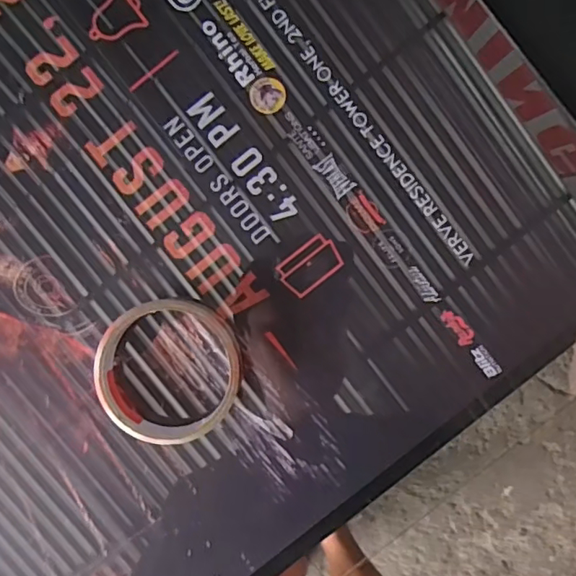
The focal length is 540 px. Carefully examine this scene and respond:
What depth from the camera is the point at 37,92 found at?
13.66 inches

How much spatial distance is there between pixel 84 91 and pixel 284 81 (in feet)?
0.424

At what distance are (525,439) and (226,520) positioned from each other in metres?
0.896

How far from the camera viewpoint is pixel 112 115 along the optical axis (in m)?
0.358

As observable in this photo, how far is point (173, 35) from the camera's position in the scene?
341mm

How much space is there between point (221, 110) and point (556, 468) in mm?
1053

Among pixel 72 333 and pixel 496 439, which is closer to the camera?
pixel 72 333

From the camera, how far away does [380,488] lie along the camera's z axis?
13.71 inches

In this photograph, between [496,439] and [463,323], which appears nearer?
[463,323]

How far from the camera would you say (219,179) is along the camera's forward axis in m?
0.342

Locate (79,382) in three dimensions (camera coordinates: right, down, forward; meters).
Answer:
(-0.134, 0.060, 0.348)

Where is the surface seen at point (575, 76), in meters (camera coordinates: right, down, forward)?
(0.178, -0.131, 0.337)

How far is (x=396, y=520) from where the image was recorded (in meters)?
1.078

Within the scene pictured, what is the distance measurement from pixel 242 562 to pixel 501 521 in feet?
3.028

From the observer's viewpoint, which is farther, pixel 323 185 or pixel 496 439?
pixel 496 439

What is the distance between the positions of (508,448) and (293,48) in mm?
972

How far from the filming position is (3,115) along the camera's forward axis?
0.343 m

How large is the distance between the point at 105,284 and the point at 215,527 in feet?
0.564

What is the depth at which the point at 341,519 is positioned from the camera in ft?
1.148

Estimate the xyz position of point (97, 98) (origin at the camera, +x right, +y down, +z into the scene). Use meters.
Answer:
(-0.124, -0.123, 0.351)

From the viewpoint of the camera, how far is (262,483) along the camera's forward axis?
0.347 meters
